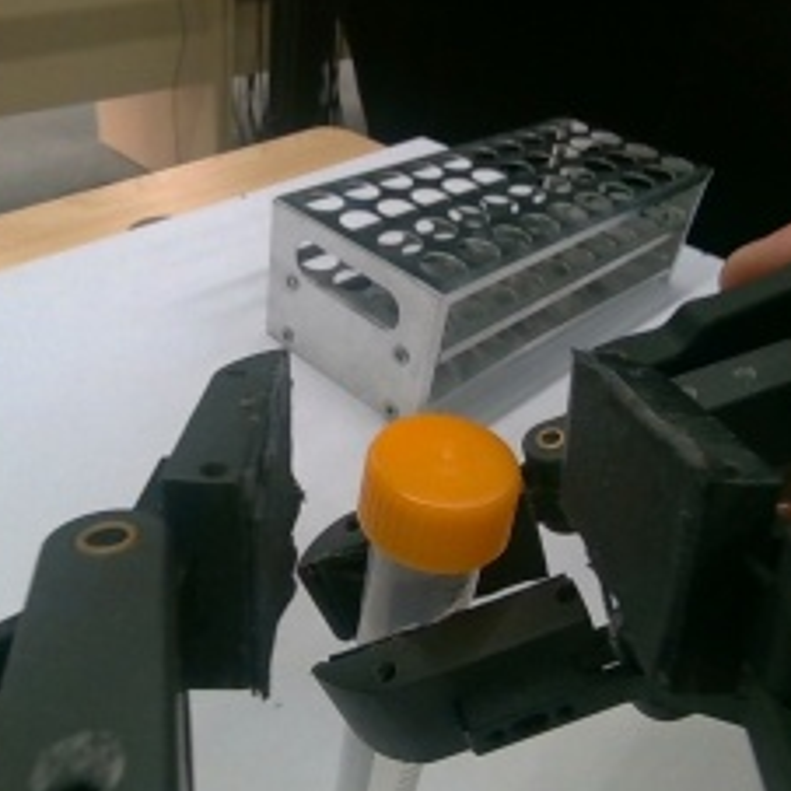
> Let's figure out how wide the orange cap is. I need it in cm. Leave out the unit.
2.0
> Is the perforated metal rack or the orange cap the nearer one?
orange cap
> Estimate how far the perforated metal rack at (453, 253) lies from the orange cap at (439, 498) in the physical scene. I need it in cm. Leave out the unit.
23.4
